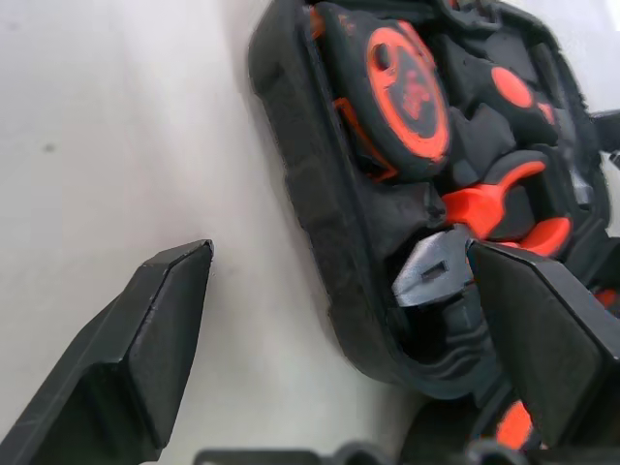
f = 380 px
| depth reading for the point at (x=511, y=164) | 155 mm |
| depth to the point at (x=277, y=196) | 121 mm |
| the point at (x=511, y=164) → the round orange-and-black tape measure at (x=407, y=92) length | 67 mm |
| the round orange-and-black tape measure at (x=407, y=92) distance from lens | 117 mm |
